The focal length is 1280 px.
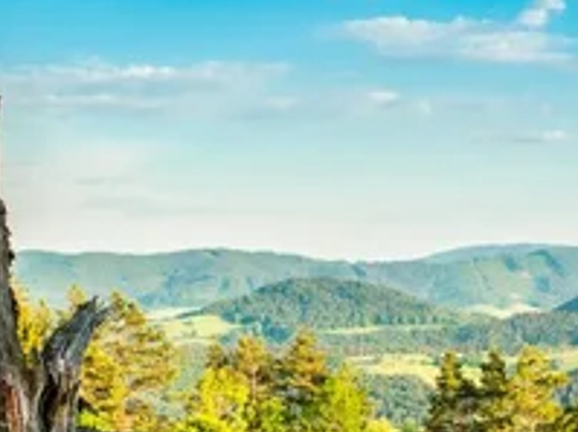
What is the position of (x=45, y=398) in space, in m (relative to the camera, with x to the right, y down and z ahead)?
(-1.79, 1.37, 9.83)

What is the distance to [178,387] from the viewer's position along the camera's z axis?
210ft

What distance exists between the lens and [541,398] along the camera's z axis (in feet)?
207

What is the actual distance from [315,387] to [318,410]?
3.84 m

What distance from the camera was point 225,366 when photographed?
219ft

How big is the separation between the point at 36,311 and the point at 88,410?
589cm

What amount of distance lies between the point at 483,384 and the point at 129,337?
687 inches

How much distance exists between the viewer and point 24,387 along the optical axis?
376 inches

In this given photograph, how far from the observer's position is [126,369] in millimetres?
60023

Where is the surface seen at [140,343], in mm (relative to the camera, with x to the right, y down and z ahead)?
(-6807, 6003, 61275)

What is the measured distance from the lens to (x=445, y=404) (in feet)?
209

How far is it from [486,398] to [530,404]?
2186 mm

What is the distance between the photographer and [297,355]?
63.8 meters

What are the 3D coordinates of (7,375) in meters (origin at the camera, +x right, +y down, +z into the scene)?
(-1.98, 1.14, 9.39)

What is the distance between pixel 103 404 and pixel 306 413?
29.2ft

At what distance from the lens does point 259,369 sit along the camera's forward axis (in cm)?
6688

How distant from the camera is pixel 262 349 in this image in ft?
222
